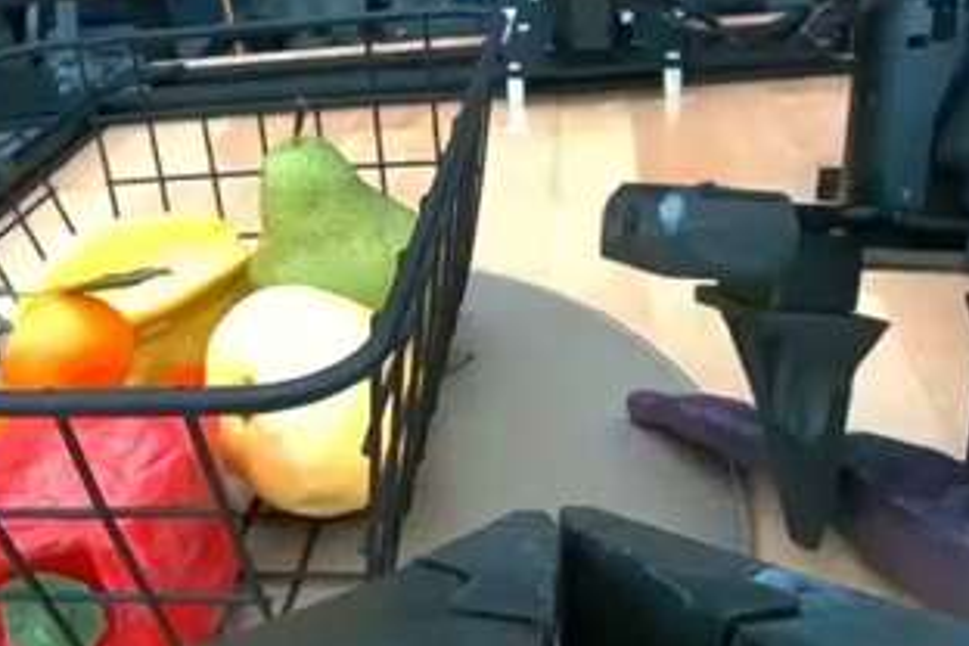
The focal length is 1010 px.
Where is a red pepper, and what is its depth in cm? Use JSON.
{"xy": [17, 476], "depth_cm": 27.0}
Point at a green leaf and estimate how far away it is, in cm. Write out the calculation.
Location: (32, 632)
Edges: (4, 618), (104, 618)
Apparent size = 104 − 4 = 100 px
True size ≈ 2.5 cm
Depth = focal length × true size ÷ apparent size = 1010 × 2.5 ÷ 100 = 25.2 cm
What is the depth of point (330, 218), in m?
0.37
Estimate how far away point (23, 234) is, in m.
0.59
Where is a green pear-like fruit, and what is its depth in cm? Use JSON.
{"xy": [336, 222], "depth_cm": 37.0}
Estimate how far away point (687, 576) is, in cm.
7.6
